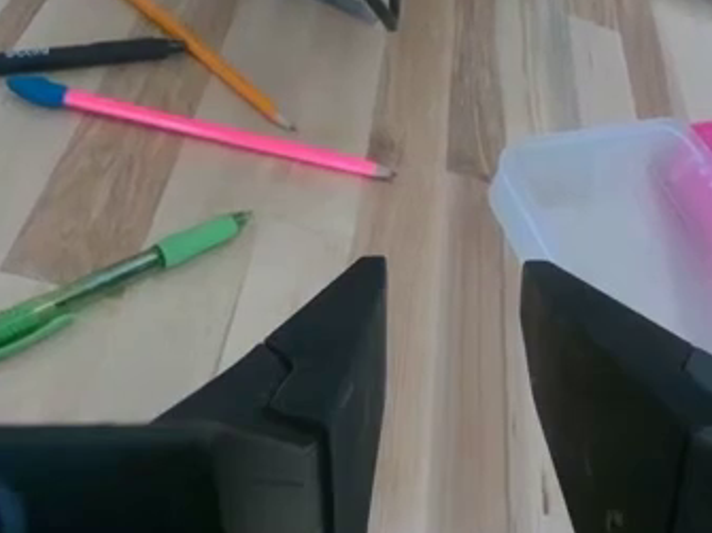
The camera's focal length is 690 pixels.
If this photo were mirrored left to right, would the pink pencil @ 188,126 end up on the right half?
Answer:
yes
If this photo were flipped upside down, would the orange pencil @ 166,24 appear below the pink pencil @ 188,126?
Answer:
yes
